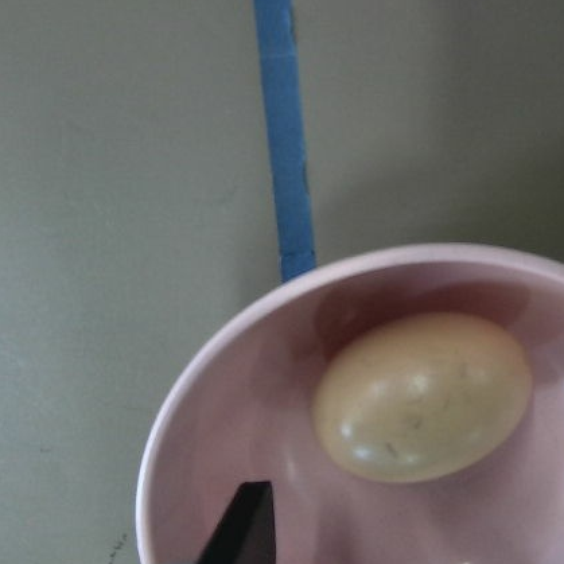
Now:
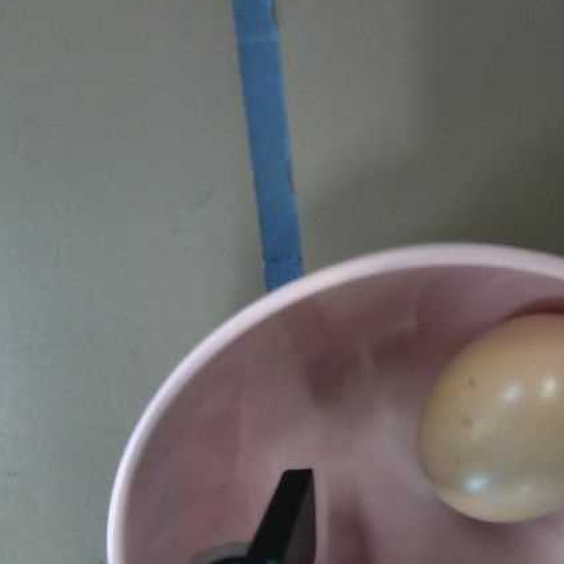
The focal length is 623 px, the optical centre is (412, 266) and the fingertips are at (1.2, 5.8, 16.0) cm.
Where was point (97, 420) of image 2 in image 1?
[125, 400]
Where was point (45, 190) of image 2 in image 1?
[84, 189]
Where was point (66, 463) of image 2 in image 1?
[95, 441]
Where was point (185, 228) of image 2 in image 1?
[209, 224]
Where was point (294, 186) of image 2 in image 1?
[308, 187]
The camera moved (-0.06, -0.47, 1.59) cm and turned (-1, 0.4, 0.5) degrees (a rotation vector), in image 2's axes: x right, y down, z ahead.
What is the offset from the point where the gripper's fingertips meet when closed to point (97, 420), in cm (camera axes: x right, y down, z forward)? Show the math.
In image 1: (125, 400)
Lens distortion: small
Corrected for the turn = (125, 400) rotated by (1, -0.4, -0.5) degrees = (122, 392)
Shift in y = 392 − 420 = -28 px
Pixels from centre = 392 − 266 = 126 px
Depth = (focal length × move down − pixels from centre × move ahead) / shift = (623 × (-0.47) − 126 × 1.59) / (-28) = (-292.81 − 200.34) / (-28) = -493.15 / (-28) = 17.6 cm
Right of the camera = (x − centre x) × depth / focal length = (97 − 412) × 17.6 / 623 = -8.9 cm
Down from the camera = (y − centre y) × depth / focal length = (420 − 266) × 17.6 / 623 = 4.4 cm
Offset = (right, down, depth) − fingertips = (-8.9, 4.4, 17.6) − (1.2, 5.8, 16.0) = (-10.1, -1.4, 1.6) cm
Between the fingers? no
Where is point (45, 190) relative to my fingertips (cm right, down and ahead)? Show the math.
In image 1: (84, 189)
Lens distortion: small
Corrected for the turn = (84, 189) rotated by (1, -0.4, -0.5) degrees = (77, 181)
Shift in x = 77 − 45 = 32 px
Pixels from centre = 77 − 412 = -335 px
Depth = (focal length × move right − pixels from centre × move ahead) / shift = (623 × (-0.06) − (-335) × 1.59) / 32 = (-37.38 − (-532.65)) / 32 = 495.27 / 32 = 15.5 cm
Right of the camera = (x − centre x) × depth / focal length = (45 − 412) × 15.5 / 623 = -9.1 cm
Down from the camera = (y − centre y) × depth / focal length = (190 − 266) × 15.5 / 623 = -1.9 cm
Offset = (right, down, depth) − fingertips = (-9.1, -1.9, 15.5) − (1.2, 5.8, 16.0) = (-10.3, -7.7, -0.5) cm
Between the fingers? no
